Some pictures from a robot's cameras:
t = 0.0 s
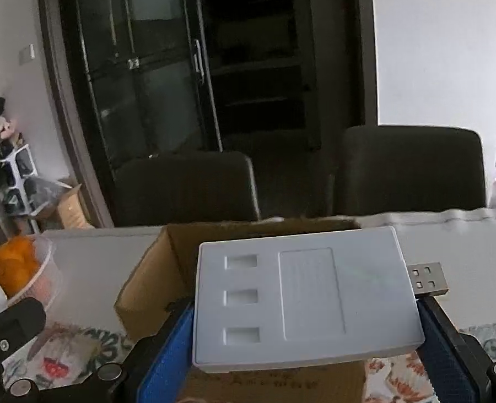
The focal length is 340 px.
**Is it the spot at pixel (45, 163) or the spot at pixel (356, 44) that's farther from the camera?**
the spot at pixel (45, 163)

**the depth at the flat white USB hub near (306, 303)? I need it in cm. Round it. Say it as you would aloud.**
eleven centimetres

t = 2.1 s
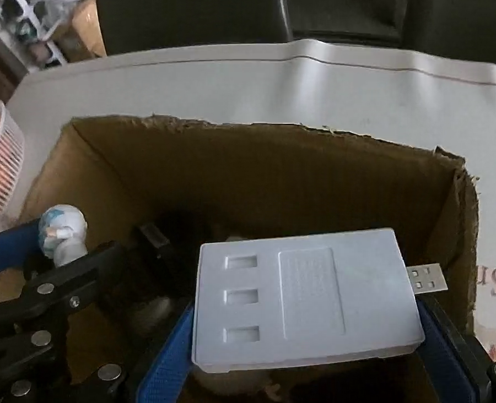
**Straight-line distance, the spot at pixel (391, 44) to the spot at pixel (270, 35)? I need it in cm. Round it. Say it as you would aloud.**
one hundred fifteen centimetres

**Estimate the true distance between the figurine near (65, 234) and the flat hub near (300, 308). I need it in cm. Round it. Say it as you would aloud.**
eleven centimetres

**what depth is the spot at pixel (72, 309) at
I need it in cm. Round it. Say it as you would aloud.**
eleven centimetres

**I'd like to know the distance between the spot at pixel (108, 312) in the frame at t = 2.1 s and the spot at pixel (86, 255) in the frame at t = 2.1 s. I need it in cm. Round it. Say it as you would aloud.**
twelve centimetres

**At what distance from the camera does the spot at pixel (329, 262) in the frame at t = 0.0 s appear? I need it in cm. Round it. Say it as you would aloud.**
eleven centimetres

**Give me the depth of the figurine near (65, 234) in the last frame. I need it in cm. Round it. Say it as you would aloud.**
fourteen centimetres

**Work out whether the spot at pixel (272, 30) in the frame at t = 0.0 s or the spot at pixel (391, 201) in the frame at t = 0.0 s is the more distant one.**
the spot at pixel (272, 30) in the frame at t = 0.0 s

